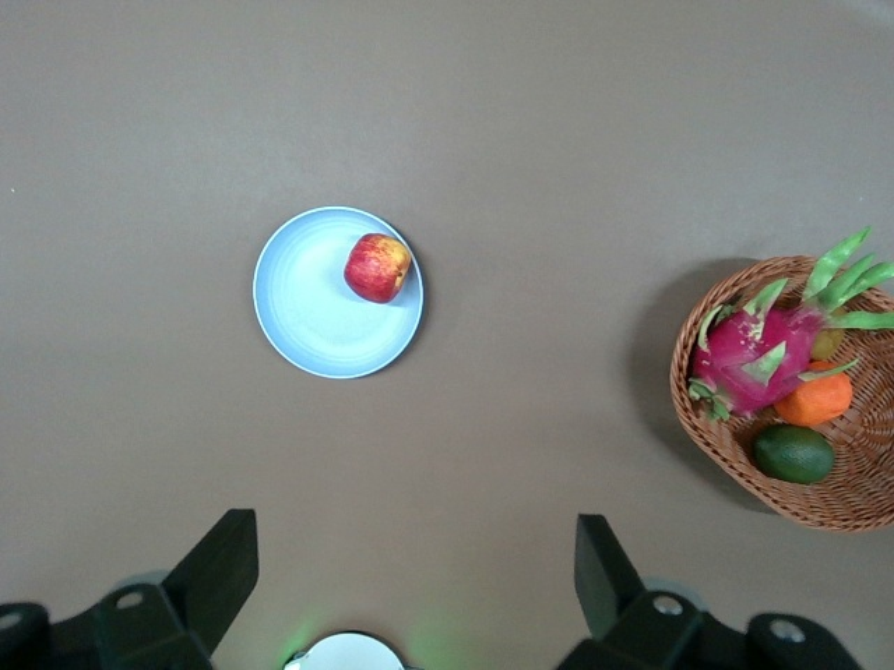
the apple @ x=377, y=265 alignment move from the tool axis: left: 67 mm, then up: 105 mm
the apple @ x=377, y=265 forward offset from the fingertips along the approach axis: 411 mm
